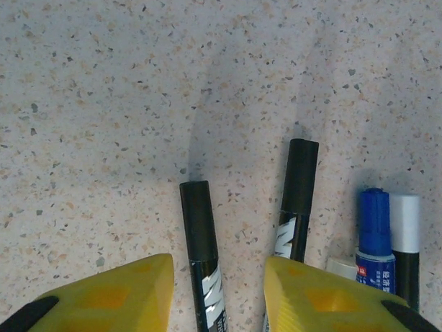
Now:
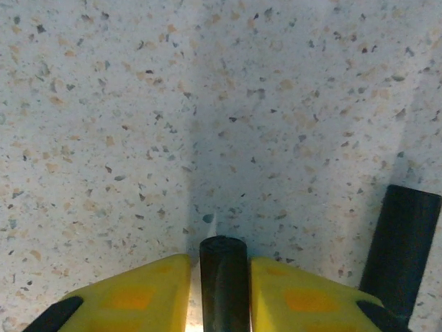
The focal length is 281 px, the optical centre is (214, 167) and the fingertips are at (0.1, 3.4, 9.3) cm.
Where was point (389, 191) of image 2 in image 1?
[291, 144]
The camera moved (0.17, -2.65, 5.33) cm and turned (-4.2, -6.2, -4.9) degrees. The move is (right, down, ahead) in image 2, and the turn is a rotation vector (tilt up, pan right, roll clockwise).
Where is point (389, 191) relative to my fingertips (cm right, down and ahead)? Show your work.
Match in image 1: (291, 144)
Lens distortion: small
Corrected for the turn = (291, 144) rotated by (4.2, 6.2, 4.9) degrees = (328, 130)
Disparity in x = 328 - 389 = -61 px
Pixels from centre = 328 - 214 = 114 px
Depth = (focal length × move right - pixels from centre × move ahead) / disparity = (281 × 0.17 - 114 × 5.33) / (-61) = (47.77 - 607.62) / (-61) = -559.85 / (-61) = 9.2 cm
Right of the camera = (x - centre x) × depth / focal length = (389 - 214) × 9.2 / 281 = 5.7 cm
Down from the camera = (y - centre y) × depth / focal length = (191 - 167) × 9.2 / 281 = 0.8 cm
Offset = (right, down, depth) - fingertips = (5.7, 0.8, 9.2) - (0.1, 3.4, 9.3) = (5.6, -2.6, -0.1) cm
Would closing now pinch that exact spot? no
